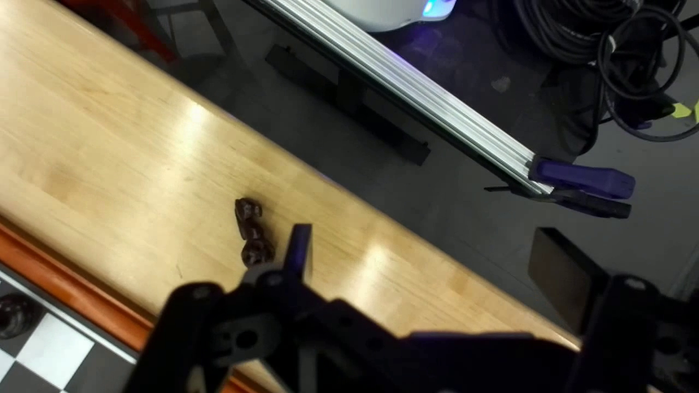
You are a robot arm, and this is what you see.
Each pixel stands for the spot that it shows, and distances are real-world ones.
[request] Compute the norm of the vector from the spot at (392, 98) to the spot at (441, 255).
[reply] 184 mm.
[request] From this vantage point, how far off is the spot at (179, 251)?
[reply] 310 mm.
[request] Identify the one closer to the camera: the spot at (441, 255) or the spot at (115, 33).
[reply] The spot at (441, 255).
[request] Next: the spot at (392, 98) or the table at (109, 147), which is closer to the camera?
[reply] The table at (109, 147).
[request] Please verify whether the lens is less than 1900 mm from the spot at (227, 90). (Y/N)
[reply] Y.
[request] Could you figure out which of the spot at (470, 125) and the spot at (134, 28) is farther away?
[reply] The spot at (134, 28).
